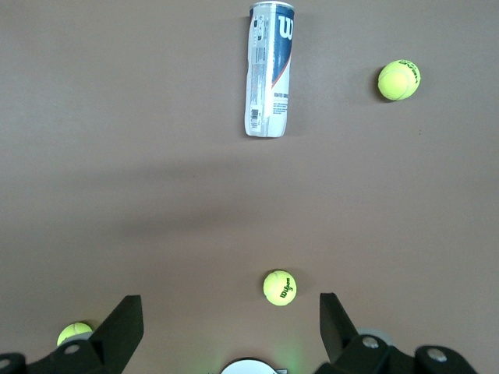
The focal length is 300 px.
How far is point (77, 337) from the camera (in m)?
0.148
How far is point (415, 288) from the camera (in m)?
0.663
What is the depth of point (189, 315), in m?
0.685
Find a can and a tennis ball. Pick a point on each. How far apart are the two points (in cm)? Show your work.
Can: pixel (273, 17), depth ≈ 47.2 cm
Tennis ball: pixel (399, 78), depth ≈ 51.0 cm
Difference across the image ≈ 23.3 cm
Depth difference = 51.0 − 47.2 = 3.8 cm
Straight-line distance = √(difference across the image² + depth difference²) = √(23.3² + 3.8²) = 23.6 cm
